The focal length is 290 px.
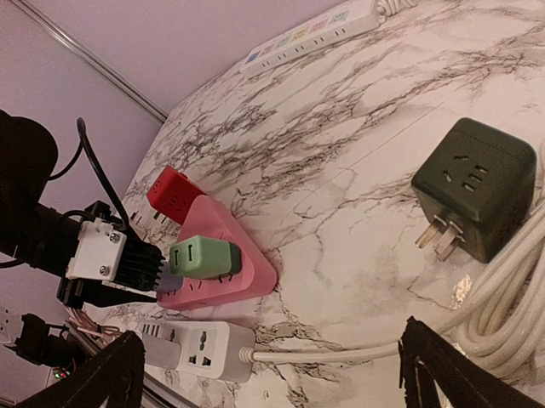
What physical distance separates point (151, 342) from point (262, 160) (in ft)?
0.815

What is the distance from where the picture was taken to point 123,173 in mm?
848

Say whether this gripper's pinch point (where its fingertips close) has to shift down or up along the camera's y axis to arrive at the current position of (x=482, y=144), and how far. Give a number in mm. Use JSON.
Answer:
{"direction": "up", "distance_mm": 82}

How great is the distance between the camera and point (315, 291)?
8.63 inches

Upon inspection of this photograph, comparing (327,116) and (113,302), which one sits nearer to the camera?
(113,302)

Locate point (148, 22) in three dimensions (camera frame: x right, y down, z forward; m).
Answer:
(-0.320, -0.491, 0.657)

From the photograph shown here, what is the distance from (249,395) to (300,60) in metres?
0.485

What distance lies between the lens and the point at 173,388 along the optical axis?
0.256 m

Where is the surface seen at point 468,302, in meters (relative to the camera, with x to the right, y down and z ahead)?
(0.100, 0.049, 0.115)

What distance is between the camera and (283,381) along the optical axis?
19.1 cm

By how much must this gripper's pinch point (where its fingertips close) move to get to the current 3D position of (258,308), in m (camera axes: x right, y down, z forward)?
(-0.007, 0.042, 0.153)

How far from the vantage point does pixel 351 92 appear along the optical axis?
0.323 meters

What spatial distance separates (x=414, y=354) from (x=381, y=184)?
0.168 m

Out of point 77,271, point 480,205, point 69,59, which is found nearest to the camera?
point 480,205

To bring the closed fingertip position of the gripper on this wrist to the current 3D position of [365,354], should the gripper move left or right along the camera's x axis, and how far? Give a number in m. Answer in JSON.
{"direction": "right", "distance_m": 0.064}

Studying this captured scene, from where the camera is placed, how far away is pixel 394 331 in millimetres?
162

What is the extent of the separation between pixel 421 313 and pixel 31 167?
266 mm

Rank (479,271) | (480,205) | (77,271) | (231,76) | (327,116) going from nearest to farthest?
1. (480,205)
2. (479,271)
3. (77,271)
4. (327,116)
5. (231,76)

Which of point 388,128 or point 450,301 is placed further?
point 388,128

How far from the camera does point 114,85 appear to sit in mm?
863

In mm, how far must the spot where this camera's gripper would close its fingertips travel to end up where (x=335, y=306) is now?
121

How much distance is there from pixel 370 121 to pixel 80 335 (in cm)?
64.8

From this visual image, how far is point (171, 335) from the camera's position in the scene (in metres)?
0.255

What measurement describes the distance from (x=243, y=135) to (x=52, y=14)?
2.807ft

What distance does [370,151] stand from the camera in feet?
0.845

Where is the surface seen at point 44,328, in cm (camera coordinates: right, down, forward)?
(-42.3, 24.3, 41.6)

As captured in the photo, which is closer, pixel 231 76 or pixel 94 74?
pixel 231 76
